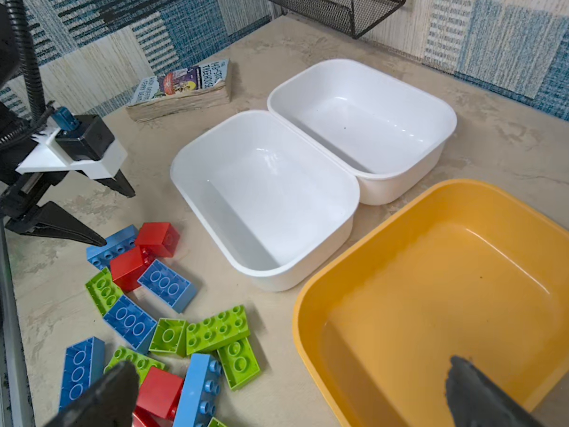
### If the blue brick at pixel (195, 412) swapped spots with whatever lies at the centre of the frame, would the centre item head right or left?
left

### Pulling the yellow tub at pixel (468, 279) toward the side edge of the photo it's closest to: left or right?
right

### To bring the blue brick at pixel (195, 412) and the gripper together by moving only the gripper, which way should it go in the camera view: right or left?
left

